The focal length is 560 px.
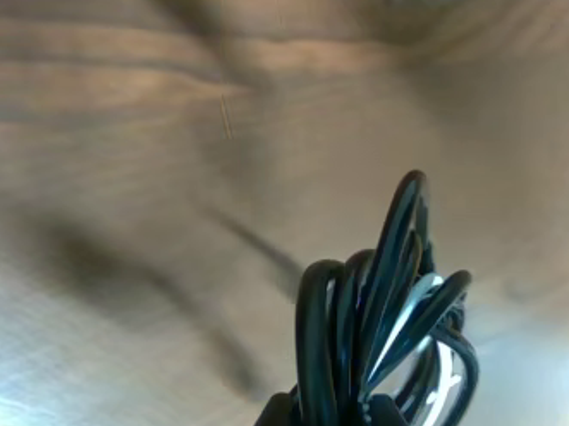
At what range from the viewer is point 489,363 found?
45.0cm

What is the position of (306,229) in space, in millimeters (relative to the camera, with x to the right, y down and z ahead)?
(12, 9, 296)

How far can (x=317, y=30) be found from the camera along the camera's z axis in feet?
0.931

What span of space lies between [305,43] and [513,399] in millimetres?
389

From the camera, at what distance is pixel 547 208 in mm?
492

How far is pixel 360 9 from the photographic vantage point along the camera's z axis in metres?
0.303

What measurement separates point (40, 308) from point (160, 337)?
0.053m

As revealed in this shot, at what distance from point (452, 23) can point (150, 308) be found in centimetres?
26.2

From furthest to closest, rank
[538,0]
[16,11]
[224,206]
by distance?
[538,0] > [224,206] > [16,11]

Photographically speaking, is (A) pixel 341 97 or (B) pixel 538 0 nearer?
(A) pixel 341 97

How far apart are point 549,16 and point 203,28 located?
338 millimetres

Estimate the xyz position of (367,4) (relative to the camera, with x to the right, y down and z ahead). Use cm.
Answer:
(4.6, -11.4, 30.5)

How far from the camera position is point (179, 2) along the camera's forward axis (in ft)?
0.766

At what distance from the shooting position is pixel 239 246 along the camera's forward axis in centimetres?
26.8

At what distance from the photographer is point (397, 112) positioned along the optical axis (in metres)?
0.333

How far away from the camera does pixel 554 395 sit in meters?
0.559

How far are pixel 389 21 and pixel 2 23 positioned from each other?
0.203 meters

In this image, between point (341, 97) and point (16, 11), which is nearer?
point (16, 11)

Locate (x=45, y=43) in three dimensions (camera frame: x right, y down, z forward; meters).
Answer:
(-0.082, -0.059, 0.203)

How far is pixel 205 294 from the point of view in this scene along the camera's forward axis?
0.258 m

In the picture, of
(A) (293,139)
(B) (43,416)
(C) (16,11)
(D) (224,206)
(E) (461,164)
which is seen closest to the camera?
(C) (16,11)

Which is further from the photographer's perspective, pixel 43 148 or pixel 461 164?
pixel 461 164

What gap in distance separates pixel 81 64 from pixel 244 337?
0.143 metres
